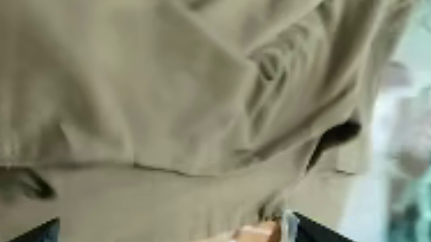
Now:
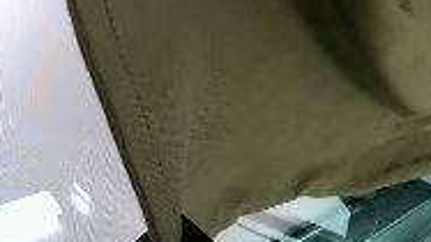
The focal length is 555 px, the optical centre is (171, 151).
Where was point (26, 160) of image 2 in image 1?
out of view
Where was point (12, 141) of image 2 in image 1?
out of view
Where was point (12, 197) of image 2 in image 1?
out of view
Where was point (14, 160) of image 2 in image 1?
out of view
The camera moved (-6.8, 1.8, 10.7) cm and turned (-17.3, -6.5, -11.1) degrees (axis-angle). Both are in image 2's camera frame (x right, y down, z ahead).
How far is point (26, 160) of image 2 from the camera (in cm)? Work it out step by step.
Match in image 1: out of view, so can't triangulate
Estimated depth ≈ 19.8 cm
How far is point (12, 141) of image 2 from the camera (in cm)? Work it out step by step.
Match in image 1: out of view, so can't triangulate
Estimated depth ≈ 19.0 cm
